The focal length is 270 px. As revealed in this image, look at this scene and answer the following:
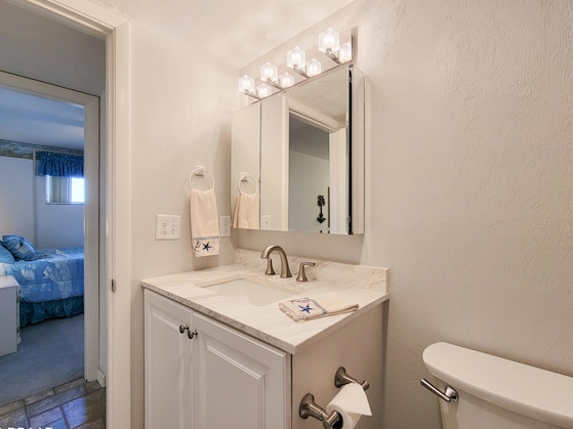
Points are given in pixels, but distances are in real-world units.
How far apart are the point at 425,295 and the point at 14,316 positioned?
10.5 feet

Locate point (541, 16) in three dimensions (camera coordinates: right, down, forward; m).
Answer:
(0.75, -0.58, 0.79)

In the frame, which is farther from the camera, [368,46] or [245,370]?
[368,46]

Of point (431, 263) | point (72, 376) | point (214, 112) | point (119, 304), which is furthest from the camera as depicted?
point (72, 376)

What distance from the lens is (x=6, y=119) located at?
11.1 feet

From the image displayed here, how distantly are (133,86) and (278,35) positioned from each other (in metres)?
0.76

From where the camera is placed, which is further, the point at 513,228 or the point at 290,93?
the point at 290,93

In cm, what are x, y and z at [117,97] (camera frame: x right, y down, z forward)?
(-75, -52, 121)

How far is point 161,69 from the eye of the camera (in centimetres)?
135

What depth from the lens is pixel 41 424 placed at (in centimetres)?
157

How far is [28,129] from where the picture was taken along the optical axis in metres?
3.82

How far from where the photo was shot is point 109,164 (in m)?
1.25

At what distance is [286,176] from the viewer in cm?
140

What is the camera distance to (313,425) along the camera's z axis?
0.75 meters

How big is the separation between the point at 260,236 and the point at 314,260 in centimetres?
42

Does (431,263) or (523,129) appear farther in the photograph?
(431,263)

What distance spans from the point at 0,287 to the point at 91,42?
87.6 inches

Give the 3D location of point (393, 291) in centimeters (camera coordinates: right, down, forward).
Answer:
(43, 31, 110)

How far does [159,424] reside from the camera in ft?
3.85

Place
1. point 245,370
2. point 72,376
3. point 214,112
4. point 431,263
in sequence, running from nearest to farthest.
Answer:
point 245,370 → point 431,263 → point 214,112 → point 72,376

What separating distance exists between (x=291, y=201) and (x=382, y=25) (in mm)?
850

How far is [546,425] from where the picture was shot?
61 cm

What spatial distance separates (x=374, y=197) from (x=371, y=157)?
0.56ft
